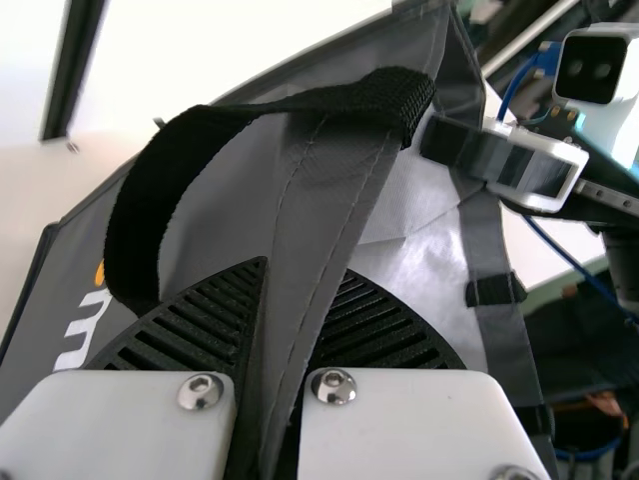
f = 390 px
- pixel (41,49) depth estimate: 0.427 metres.
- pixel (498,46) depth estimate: 1.029 metres.
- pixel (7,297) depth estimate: 0.438 metres.
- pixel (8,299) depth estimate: 0.437 metres.
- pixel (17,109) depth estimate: 0.472 metres.
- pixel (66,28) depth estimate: 0.423 metres.
